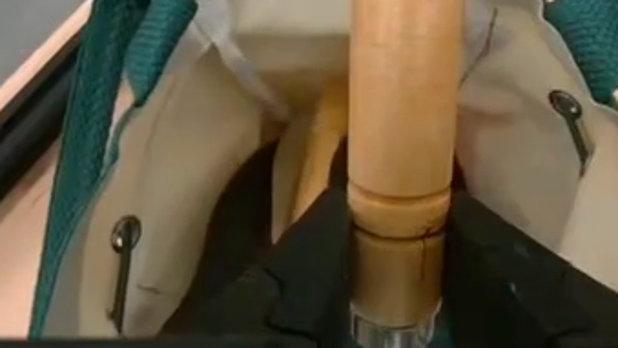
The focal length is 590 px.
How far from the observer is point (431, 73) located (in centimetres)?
8.5

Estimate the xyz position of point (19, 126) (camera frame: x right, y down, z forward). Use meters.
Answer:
(-0.139, -0.023, 0.291)

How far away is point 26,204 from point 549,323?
29.2 cm

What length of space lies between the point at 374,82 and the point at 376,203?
0.061ft

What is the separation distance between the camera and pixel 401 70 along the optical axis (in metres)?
0.084

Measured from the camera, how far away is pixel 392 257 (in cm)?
9.3

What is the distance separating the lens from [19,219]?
0.300 m

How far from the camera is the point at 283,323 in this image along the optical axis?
2.46 inches

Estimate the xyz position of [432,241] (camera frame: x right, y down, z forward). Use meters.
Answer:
(0.020, 0.010, 0.093)

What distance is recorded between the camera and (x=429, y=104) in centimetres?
8.6

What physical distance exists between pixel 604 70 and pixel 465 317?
7.6 centimetres

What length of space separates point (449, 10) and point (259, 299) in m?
0.048

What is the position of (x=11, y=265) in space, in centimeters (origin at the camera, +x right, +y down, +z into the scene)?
(-14.1, 4.3, 29.3)

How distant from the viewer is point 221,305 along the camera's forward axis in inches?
2.63

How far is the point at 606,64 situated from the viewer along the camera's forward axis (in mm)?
127

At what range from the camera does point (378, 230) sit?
92mm
